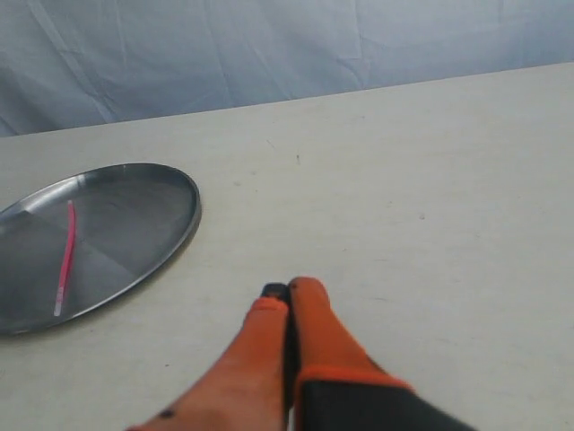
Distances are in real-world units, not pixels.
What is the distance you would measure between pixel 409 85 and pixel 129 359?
0.50 m

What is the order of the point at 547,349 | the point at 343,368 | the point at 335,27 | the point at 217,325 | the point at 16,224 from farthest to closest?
the point at 335,27 > the point at 16,224 > the point at 217,325 > the point at 547,349 > the point at 343,368

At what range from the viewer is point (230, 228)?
0.44 m

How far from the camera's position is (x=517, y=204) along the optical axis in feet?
1.29

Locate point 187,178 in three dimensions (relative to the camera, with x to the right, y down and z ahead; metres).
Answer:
(-0.112, -0.021, 0.506)

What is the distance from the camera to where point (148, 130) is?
2.206 feet

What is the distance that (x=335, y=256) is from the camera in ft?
1.25

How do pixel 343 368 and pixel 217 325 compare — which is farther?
pixel 217 325

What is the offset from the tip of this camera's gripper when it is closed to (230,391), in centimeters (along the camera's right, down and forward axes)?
(-1.0, -0.3, -5.1)

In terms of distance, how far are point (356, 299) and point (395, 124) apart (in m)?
0.28

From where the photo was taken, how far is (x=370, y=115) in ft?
1.91

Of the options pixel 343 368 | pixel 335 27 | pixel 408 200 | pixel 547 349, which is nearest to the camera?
pixel 343 368

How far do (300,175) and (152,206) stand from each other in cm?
16.8

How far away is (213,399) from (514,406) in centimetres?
25.2

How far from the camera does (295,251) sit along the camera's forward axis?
395 millimetres

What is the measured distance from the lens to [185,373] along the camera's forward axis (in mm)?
313

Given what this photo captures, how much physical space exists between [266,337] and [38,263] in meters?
0.43

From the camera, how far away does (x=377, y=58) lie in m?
0.67

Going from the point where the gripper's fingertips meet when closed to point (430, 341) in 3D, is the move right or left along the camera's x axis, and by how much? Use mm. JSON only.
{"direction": "right", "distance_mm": 96}

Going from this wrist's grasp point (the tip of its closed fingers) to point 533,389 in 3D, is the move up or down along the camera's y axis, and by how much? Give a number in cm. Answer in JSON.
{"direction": "down", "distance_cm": 7.9}

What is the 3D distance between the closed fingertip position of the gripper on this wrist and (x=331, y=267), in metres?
0.26

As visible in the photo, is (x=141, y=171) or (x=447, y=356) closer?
(x=447, y=356)

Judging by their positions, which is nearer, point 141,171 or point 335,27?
point 141,171

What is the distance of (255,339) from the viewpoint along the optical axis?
0.09 metres

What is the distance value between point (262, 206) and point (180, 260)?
0.10 meters

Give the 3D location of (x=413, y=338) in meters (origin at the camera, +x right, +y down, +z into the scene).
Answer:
(0.087, 0.096, 0.303)

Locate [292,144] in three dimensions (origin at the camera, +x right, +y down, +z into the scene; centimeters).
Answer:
(0.9, -6.6, 55.7)
